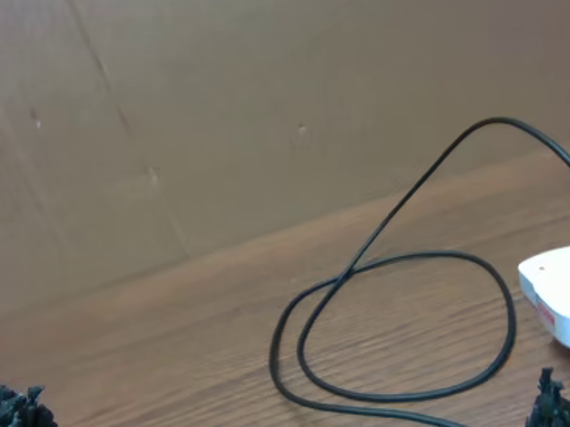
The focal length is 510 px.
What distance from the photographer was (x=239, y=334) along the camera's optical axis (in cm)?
46.2

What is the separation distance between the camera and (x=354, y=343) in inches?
15.58

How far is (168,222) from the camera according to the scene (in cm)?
64.2

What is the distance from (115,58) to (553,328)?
19.98 inches

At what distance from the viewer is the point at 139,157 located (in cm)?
61.2

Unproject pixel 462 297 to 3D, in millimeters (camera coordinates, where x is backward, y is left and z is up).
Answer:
(-402, -142, -67)

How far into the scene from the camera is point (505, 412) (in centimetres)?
29.4

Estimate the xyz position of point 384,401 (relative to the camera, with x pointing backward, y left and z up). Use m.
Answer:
(-0.332, -0.067, -0.126)

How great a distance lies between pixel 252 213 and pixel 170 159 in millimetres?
121

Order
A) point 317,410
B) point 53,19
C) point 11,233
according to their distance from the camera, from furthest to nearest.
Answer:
point 11,233, point 53,19, point 317,410

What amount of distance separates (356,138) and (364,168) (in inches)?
1.49

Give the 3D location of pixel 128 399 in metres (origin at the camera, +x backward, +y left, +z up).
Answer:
(-0.428, 0.135, -0.161)

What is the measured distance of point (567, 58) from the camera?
0.573 metres

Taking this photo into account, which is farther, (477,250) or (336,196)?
(336,196)

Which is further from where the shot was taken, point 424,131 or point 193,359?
point 424,131

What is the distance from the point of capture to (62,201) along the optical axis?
0.632 meters

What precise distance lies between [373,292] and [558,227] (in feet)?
0.566

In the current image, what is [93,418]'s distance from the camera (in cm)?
42.2

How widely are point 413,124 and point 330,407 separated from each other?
0.374 meters

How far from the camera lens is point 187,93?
0.586 meters

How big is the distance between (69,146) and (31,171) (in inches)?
2.36

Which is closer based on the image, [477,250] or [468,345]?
[468,345]

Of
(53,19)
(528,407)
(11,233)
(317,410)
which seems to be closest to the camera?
(528,407)
